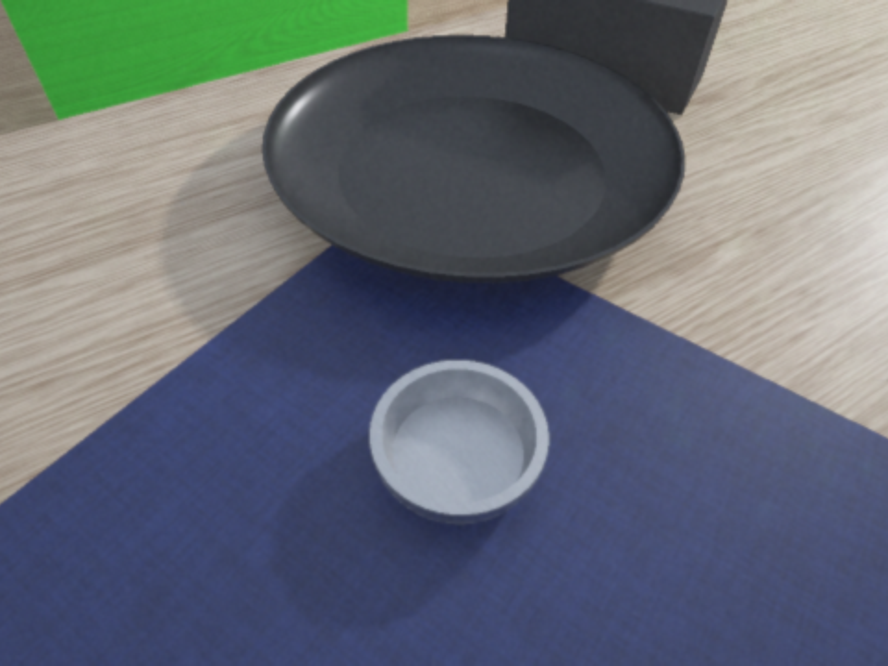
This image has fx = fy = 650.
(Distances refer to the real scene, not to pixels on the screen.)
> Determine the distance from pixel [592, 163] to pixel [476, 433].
Approx. 17 cm.
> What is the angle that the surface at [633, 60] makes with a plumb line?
Approx. 0°.
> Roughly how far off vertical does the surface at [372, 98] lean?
Approx. 68°.
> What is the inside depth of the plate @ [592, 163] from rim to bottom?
Approx. 2 cm.
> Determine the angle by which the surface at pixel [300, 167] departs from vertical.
Approx. 64°.
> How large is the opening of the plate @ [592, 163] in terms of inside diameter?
Approx. 19 cm.
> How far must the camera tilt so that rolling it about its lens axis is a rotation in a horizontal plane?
Approx. 40°.
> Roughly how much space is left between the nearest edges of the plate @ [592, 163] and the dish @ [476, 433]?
Approx. 4 cm.
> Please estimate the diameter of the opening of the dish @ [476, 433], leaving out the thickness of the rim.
Approx. 5 cm.
